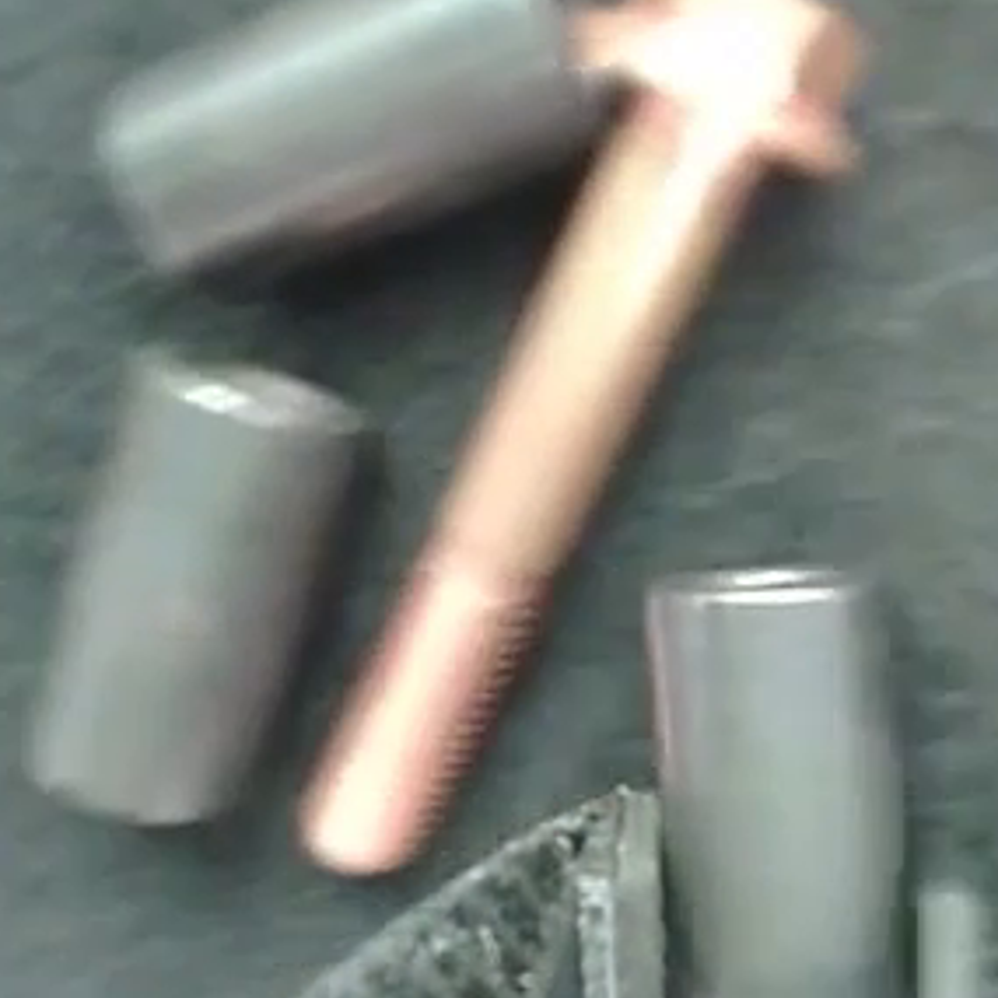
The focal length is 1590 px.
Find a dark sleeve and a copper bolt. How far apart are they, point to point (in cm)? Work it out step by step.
Dark sleeve: pixel (779, 730), depth ≈ 11.5 cm
Copper bolt: pixel (562, 449), depth ≈ 12.7 cm
Offset across the image ≈ 2.7 cm
Depth offset = 12.7 − 11.5 = 1.2 cm
Distance = √(offset across the image² + depth offset²) = √(2.7² + 1.2²) = 3.0 cm
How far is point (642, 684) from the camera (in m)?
0.140
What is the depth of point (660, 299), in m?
0.123
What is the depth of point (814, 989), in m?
0.118
